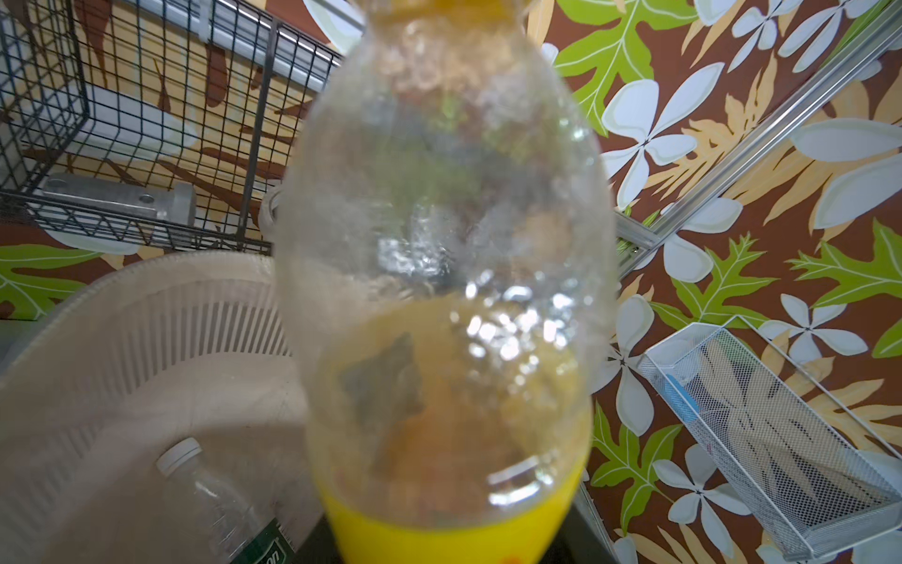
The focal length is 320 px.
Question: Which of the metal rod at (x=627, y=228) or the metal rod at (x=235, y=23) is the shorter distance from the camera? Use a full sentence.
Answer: Comparing how far the metal rod at (x=627, y=228) and the metal rod at (x=235, y=23) are from the camera, the nearer is the metal rod at (x=235, y=23).

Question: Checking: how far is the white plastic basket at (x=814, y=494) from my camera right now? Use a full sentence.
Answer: From the viewpoint of this photo, the white plastic basket at (x=814, y=494) is 17.3 inches away.

